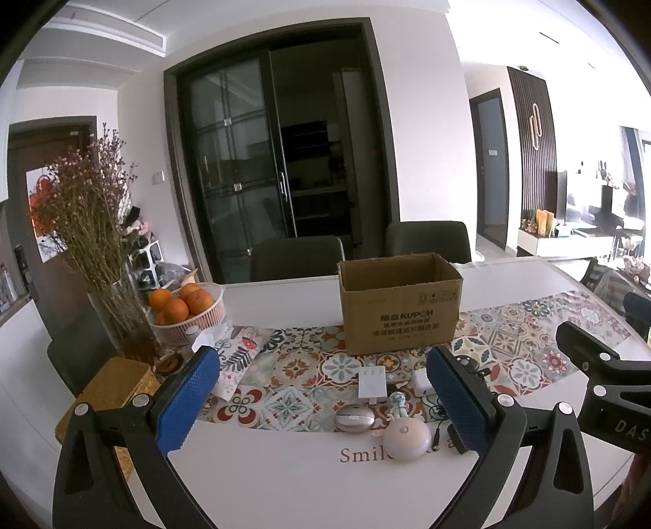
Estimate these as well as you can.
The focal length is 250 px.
1. Which is nearer to the camera, would you say: the spot at pixel (451, 324) or the spot at pixel (224, 207)?
the spot at pixel (451, 324)
2. Give me the range from the camera to the spot at pixel (238, 160). Report lengths in feet.
5.2 ft
3. Which has the lower depth value, the spot at pixel (346, 444) or the spot at pixel (205, 83)?
the spot at pixel (346, 444)
4. Please tell me the depth of the spot at pixel (385, 146) as seen from the camera. Report lengths in feet.
4.6 ft
5. How far would I have to move to get from the spot at pixel (224, 207) to the spot at pixel (377, 136) in a straight line (feet)?
4.1 ft
6. Tell me the distance between the spot at pixel (385, 146) and the spot at pixel (238, 160). Report lengths in feet.
3.3 ft
7. Find the depth of the spot at pixel (377, 136). Report lengths in feet.
5.0 ft
